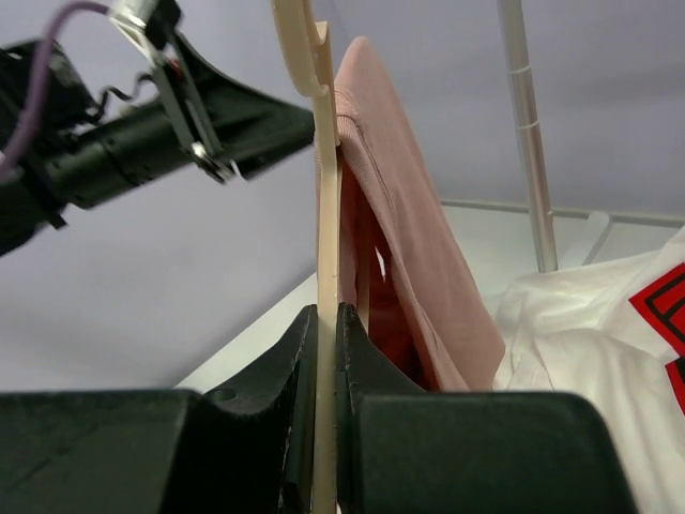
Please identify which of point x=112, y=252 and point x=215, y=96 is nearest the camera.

point x=215, y=96

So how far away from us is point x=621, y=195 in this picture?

approx. 665 mm

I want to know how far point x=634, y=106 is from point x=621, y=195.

approx. 145 mm

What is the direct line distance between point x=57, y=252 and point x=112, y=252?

approx. 78 mm

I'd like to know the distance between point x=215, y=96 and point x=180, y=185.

approx. 472 mm

